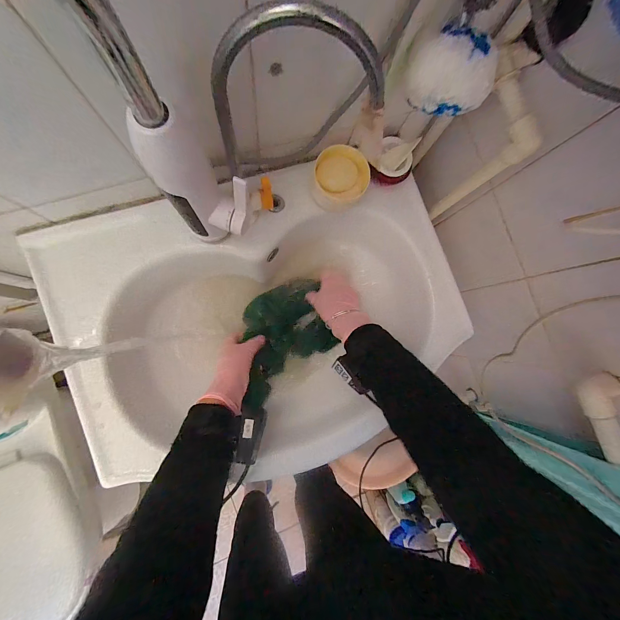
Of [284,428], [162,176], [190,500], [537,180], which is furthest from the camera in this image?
[284,428]

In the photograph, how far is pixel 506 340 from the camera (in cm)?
50.7

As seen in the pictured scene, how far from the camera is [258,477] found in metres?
0.415

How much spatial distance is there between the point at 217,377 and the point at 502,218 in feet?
1.677

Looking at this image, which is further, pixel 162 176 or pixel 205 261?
pixel 205 261

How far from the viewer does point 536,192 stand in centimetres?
36.9

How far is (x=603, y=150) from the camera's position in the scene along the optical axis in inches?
10.87

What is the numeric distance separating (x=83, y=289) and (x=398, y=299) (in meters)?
0.503

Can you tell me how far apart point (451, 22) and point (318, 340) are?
46.1 centimetres

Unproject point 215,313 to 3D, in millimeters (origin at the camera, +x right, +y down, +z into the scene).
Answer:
(-182, 8, 524)

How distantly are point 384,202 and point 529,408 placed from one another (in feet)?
1.518

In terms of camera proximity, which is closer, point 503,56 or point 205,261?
point 503,56

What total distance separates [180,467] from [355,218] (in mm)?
474

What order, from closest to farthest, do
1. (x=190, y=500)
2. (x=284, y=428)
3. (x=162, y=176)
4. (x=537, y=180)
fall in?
(x=162, y=176) < (x=190, y=500) < (x=537, y=180) < (x=284, y=428)

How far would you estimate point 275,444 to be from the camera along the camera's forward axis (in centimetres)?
45.3

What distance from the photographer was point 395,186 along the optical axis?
48.4 cm

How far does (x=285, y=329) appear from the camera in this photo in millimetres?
548

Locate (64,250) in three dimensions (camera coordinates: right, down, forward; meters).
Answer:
(-0.343, -0.082, 0.381)

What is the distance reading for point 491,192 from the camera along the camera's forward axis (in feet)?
1.433

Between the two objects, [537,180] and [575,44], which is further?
[537,180]

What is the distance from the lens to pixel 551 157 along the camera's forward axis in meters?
0.334

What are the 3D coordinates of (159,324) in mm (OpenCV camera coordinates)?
(-260, 25, 472)

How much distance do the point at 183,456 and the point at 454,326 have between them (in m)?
0.448
